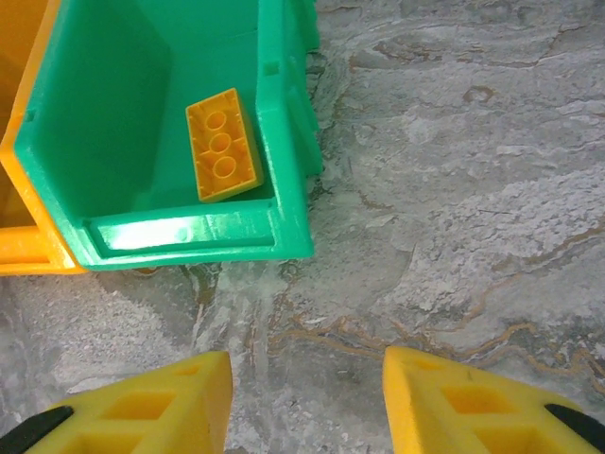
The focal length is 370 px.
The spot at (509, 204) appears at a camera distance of 171 mm.
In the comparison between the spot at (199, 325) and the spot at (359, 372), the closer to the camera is the spot at (359, 372).
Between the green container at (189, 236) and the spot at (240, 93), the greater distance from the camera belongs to the spot at (240, 93).
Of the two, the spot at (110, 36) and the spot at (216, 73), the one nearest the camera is the spot at (110, 36).
